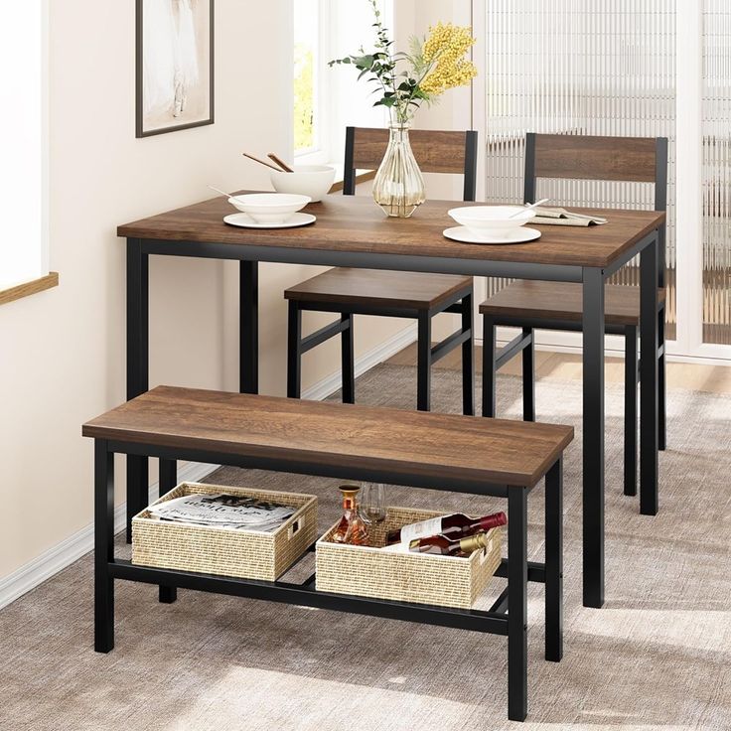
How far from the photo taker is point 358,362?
26.4 ft

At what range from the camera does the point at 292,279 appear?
23.2ft

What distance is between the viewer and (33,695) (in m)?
4.13

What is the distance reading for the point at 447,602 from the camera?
13.3ft

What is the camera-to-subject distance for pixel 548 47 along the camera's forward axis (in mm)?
8447

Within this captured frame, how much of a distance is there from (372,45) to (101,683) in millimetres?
4240

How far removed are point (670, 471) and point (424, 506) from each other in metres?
0.91

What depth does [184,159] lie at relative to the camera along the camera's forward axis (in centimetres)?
588

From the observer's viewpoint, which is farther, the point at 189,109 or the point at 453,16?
the point at 453,16

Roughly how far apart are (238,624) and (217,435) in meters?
0.62

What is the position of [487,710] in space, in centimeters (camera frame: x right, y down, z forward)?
(23, 66, 405)

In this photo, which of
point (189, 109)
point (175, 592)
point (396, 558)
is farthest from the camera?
point (189, 109)

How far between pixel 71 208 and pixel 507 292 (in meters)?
1.77

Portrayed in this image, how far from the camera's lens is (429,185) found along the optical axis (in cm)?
870

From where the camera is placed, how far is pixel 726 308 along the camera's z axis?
8.29 metres

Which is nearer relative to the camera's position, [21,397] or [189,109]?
[21,397]

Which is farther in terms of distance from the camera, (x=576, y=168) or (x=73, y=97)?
(x=576, y=168)

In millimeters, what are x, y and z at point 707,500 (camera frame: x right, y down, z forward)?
(961, 378, 5916)

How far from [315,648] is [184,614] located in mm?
404

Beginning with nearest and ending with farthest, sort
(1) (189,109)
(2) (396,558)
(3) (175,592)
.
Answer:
(2) (396,558) → (3) (175,592) → (1) (189,109)

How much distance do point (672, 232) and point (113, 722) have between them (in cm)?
479

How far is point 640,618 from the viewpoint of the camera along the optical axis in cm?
471

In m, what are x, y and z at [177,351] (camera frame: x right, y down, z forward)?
(-0.53, -0.04, 5.92)
